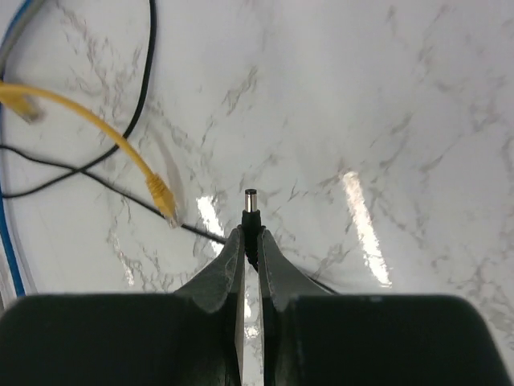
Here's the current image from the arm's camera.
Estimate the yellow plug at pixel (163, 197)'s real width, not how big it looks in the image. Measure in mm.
15mm
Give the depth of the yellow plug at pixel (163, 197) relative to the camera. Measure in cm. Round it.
23cm
